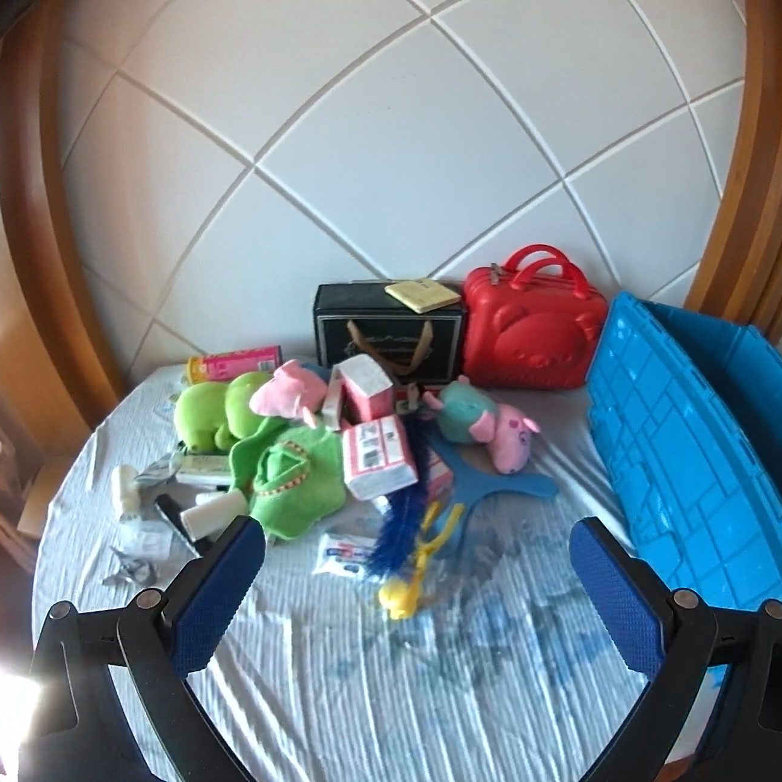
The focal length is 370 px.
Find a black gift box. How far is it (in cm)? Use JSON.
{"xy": [390, 326], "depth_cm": 65.8}
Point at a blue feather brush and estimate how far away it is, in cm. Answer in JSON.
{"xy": [393, 550], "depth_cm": 44.0}
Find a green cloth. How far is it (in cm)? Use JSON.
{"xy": [290, 476], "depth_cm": 48.2}
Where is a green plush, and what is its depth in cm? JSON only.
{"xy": [213, 416], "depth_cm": 57.1}
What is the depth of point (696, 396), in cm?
37.4
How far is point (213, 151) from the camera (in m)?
0.51
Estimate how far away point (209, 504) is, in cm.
45.5
